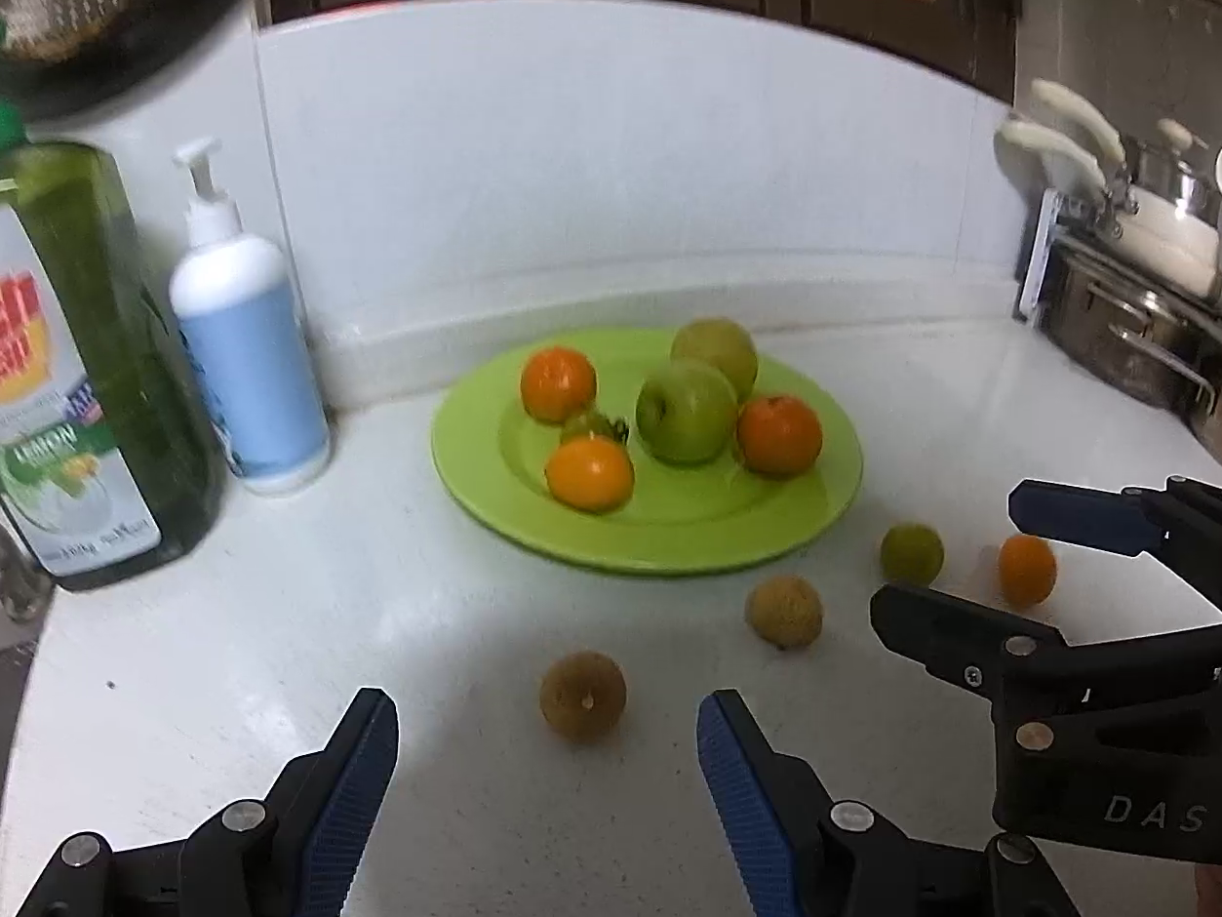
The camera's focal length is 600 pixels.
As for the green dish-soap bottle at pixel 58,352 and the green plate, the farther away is the green plate.
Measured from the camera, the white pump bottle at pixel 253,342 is 0.240 metres away.
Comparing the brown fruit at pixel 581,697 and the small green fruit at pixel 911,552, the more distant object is the small green fruit.
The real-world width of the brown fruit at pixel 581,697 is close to 0.028 metres.
